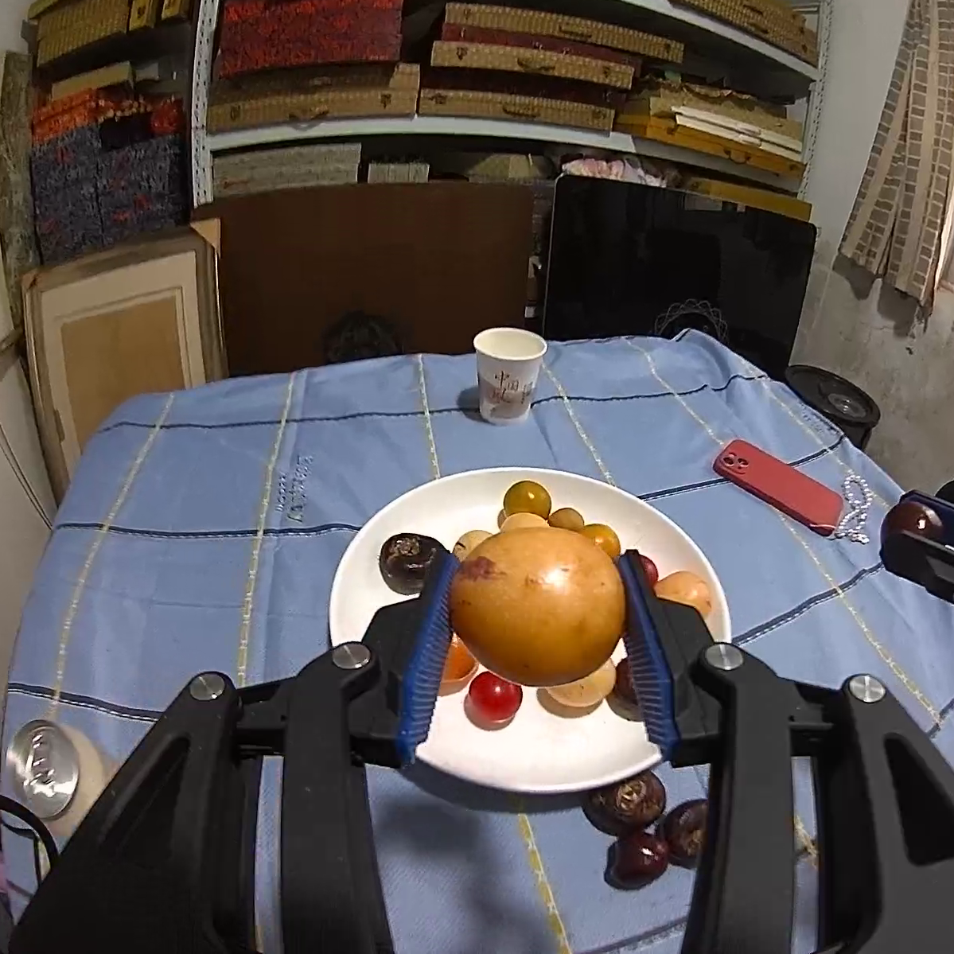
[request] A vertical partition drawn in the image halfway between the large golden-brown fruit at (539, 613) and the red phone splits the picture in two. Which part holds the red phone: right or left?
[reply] right
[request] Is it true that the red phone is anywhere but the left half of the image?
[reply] yes
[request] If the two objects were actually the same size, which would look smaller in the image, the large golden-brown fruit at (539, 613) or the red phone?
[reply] the red phone
